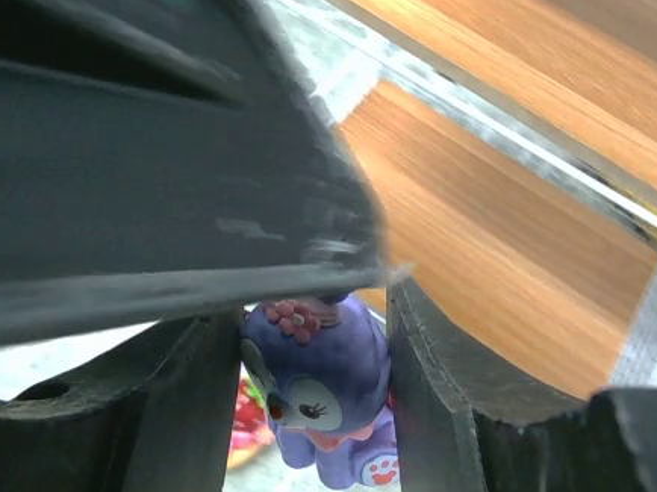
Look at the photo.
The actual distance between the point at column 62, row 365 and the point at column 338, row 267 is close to 38.9 cm.
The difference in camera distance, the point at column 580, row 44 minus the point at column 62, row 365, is -16.2 cm.
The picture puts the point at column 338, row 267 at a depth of 8.4 cm.
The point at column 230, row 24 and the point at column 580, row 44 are 23.1 cm apart.
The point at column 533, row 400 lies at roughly 7.1 cm from the camera.
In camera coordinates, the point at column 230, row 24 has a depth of 7.0 cm.
